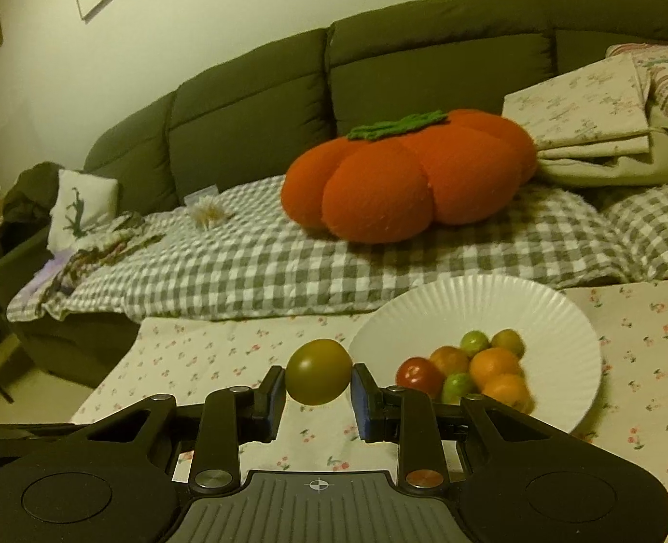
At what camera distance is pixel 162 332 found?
49.7 cm

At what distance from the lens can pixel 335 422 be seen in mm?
288

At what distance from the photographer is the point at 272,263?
18.46 inches

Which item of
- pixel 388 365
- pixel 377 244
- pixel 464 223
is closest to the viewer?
pixel 388 365

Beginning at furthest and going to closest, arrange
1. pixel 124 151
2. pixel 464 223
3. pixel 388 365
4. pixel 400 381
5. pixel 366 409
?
pixel 124 151 → pixel 464 223 → pixel 388 365 → pixel 400 381 → pixel 366 409

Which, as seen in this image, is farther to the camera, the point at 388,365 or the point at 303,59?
the point at 303,59

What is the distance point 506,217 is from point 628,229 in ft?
0.619

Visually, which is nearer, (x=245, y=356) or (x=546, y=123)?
(x=245, y=356)

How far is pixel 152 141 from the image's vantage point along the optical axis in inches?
42.89

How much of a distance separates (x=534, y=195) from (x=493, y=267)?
0.171 m

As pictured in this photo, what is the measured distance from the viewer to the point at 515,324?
0.298 m

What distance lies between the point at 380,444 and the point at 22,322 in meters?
1.308

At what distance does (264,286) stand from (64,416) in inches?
39.36

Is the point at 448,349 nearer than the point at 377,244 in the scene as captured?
Yes

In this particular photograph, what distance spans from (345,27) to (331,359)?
1.009 meters

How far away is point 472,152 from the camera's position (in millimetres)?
361

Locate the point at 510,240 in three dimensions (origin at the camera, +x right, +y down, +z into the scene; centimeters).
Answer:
(19.9, -3.7, 37.3)

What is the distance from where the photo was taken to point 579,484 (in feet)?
0.151

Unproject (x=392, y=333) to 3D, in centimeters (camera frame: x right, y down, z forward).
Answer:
(5.4, 5.7, 32.7)

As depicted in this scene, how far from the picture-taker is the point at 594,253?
12.32 inches

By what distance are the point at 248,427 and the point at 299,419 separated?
0.226 meters

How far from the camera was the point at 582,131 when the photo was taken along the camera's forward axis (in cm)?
41.4

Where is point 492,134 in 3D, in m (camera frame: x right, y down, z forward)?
(0.190, -0.165, 0.383)
